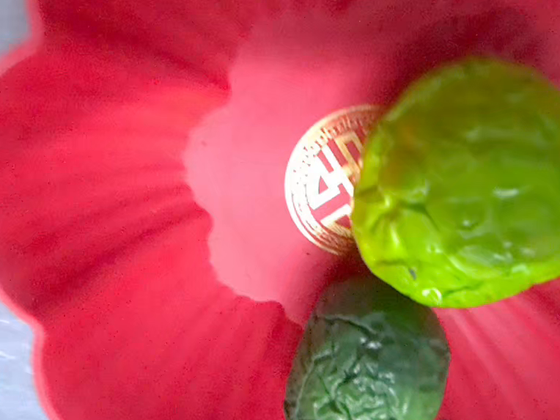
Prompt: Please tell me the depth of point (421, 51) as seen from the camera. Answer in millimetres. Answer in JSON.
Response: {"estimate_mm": 173}

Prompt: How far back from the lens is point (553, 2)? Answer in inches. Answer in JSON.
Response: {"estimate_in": 6.2}

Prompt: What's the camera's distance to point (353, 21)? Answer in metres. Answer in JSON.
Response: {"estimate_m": 0.168}

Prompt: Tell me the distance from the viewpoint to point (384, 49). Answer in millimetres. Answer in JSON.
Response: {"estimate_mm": 173}

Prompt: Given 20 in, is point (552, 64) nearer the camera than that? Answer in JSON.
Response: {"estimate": true}

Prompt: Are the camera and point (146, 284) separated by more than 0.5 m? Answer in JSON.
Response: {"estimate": false}

